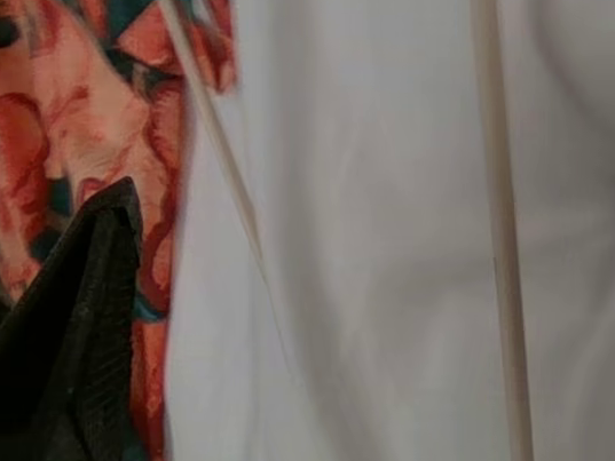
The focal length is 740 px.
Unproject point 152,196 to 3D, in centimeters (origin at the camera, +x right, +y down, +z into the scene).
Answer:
(-5.2, -1.2, 25.2)

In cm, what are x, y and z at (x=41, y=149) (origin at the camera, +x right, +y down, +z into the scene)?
(-13.9, -4.3, 39.5)

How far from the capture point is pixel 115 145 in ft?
0.941

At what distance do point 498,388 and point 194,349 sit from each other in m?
0.154

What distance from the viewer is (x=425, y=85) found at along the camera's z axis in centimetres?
12.7

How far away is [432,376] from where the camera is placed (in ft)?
0.458

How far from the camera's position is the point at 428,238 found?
133 millimetres

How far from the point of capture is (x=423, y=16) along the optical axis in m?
0.124

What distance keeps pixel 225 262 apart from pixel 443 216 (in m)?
0.105

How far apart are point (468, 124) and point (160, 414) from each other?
0.730 ft

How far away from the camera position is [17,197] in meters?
0.396

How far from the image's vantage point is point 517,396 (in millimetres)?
122

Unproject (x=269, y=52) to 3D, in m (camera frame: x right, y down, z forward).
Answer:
(-0.008, -0.039, 0.165)

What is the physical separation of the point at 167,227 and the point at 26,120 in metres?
0.184

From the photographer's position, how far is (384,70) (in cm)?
13.6

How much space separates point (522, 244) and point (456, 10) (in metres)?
0.039

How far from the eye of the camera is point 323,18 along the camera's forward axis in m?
0.149

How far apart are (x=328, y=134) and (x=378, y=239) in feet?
0.083
